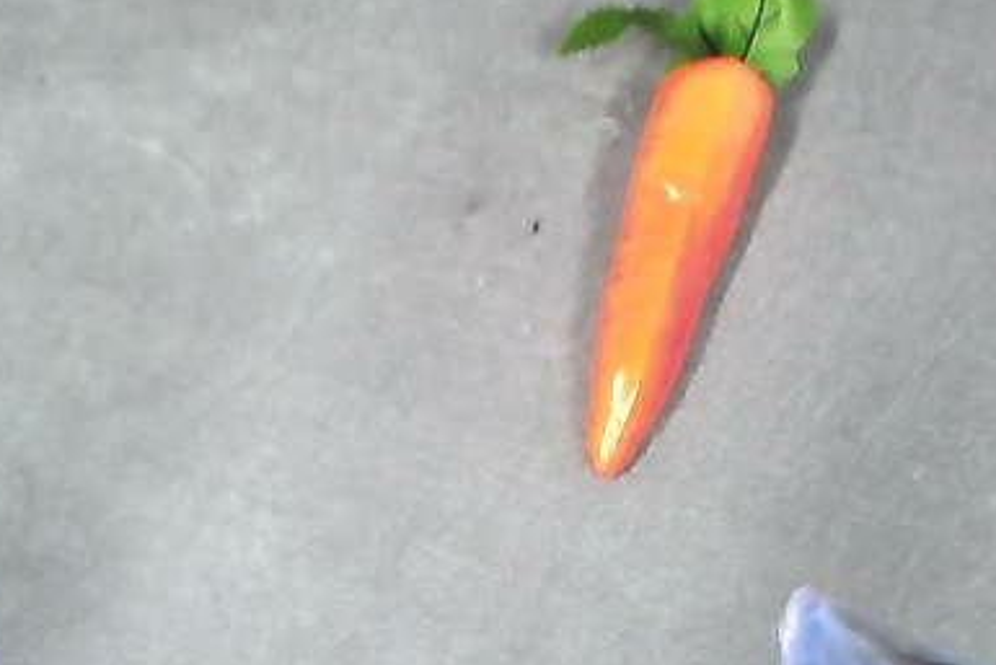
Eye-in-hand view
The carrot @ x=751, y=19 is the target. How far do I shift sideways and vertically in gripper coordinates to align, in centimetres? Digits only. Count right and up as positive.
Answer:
(+11.9, +4.9)
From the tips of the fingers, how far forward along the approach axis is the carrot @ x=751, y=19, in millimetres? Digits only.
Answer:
293
